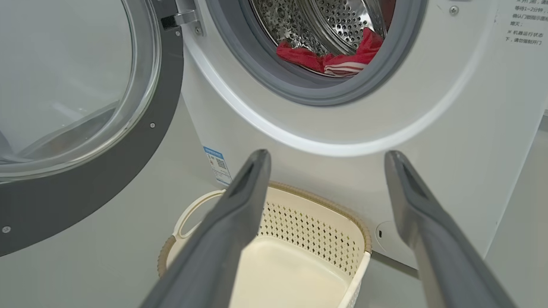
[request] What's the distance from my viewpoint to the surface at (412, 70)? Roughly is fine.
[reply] 30cm.
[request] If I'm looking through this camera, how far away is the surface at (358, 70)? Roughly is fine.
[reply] 40cm.
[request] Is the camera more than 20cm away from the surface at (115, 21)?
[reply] Yes.
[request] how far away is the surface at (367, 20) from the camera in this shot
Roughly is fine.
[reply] 62cm.
